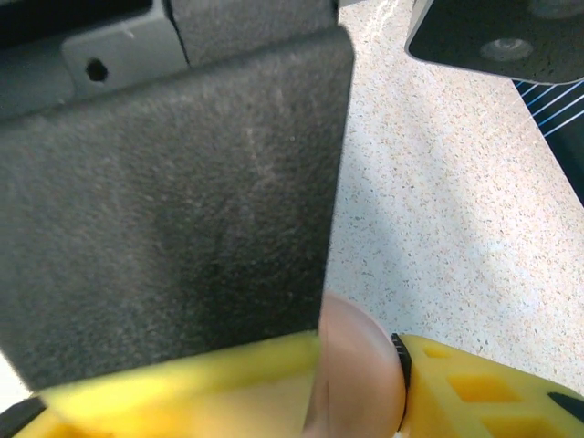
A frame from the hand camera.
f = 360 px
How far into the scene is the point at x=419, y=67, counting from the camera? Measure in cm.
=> 47.5 centimetres
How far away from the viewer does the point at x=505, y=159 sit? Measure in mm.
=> 459 millimetres
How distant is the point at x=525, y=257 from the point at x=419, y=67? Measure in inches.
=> 10.8 inches
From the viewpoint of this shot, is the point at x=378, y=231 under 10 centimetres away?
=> nope
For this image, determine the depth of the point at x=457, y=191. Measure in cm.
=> 40.7 centimetres
